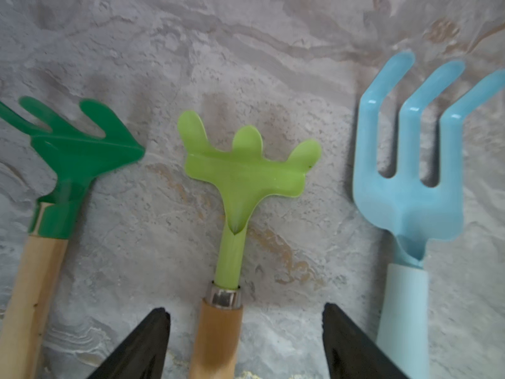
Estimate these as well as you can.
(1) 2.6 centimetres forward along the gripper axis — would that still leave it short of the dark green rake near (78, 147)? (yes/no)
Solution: Yes
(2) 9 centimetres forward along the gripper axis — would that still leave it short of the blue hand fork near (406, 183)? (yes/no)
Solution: No
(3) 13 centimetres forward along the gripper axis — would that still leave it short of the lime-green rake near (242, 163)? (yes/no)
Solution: No
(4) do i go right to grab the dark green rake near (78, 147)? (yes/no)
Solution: No
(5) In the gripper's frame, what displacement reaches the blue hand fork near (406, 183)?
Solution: Right by 9.5 centimetres, up by 3.7 centimetres, forward by 5.0 centimetres
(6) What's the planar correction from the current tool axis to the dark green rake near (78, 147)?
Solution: Left by 9.6 centimetres, up by 5.5 centimetres
